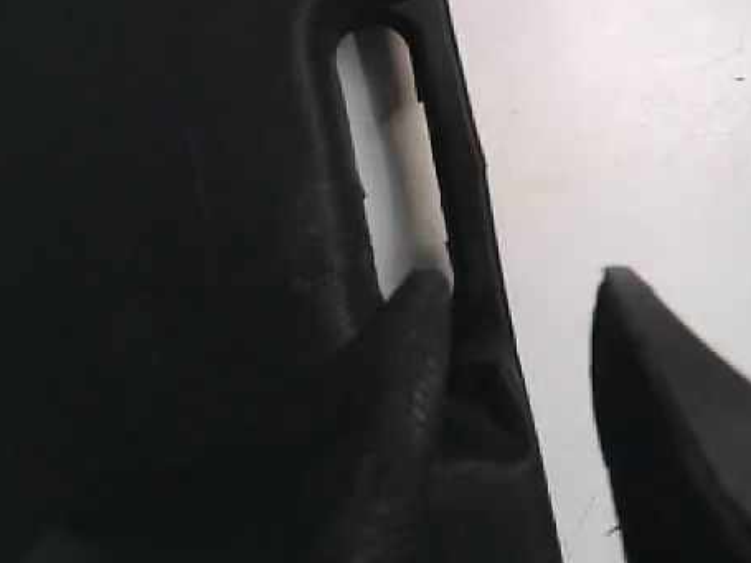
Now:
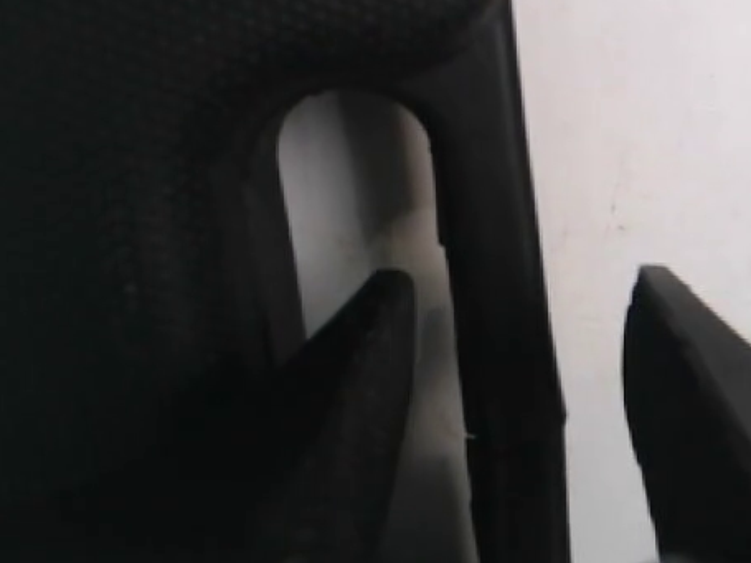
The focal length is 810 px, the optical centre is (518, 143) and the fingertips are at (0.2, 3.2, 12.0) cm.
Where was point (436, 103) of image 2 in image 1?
[415, 19]
